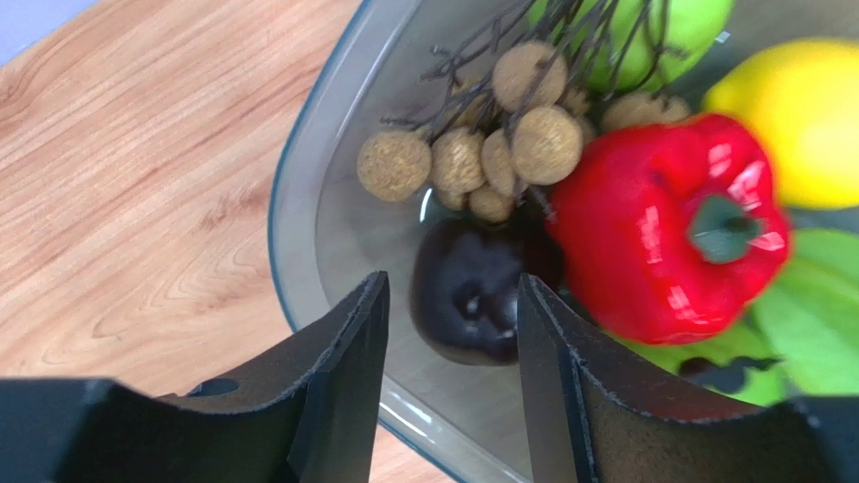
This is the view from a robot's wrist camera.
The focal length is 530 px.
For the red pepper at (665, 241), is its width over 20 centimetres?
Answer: nope
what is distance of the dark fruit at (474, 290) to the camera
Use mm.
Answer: Somewhere near 193 millimetres.
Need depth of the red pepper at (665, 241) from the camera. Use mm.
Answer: The red pepper at (665, 241) sits about 154 millimetres away.
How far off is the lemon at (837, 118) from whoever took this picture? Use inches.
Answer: The lemon at (837, 118) sits about 7.5 inches away.
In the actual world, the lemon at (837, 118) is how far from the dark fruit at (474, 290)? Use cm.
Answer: ~14.6 centimetres
